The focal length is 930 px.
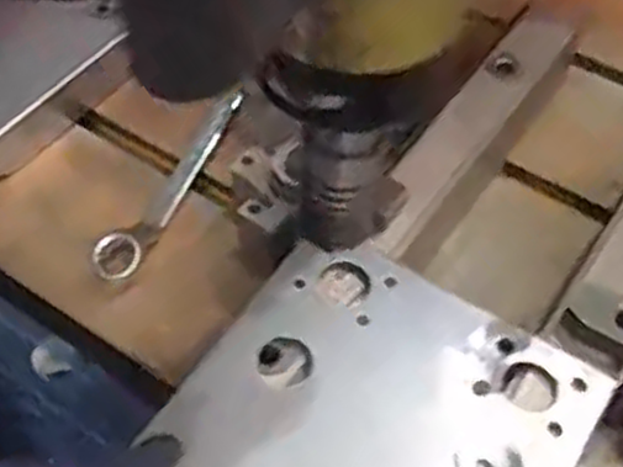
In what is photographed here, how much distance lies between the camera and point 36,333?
82.4 cm

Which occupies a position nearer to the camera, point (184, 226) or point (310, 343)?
point (310, 343)

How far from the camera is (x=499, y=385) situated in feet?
1.77

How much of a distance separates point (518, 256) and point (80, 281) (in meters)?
0.33

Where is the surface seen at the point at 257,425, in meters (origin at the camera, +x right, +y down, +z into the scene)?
(-0.030, 0.106, 0.516)

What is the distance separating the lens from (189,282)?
0.67m

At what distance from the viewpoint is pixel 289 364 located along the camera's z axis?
1.783 feet

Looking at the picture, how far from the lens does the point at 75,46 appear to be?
76.1 cm

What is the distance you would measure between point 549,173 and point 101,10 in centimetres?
39.9

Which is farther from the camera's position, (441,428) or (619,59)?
(619,59)

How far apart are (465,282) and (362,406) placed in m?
0.19

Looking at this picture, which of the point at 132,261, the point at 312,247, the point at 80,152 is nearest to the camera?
the point at 312,247

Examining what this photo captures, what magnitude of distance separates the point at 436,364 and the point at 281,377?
89 millimetres

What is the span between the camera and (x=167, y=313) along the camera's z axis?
66.4cm

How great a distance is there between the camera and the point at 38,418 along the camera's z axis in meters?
0.82

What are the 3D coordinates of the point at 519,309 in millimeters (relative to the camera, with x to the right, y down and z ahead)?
(153, 56, 699)

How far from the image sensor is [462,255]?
2.292 feet

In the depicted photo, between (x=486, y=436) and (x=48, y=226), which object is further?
(x=48, y=226)

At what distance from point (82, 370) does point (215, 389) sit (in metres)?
0.32

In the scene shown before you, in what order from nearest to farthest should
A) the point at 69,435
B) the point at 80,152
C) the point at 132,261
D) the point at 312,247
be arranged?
the point at 312,247
the point at 132,261
the point at 80,152
the point at 69,435

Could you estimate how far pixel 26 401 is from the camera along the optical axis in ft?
2.71

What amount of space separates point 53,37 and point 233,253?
0.26 meters

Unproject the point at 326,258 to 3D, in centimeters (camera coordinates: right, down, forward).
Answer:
(0.9, 1.5, 58.4)
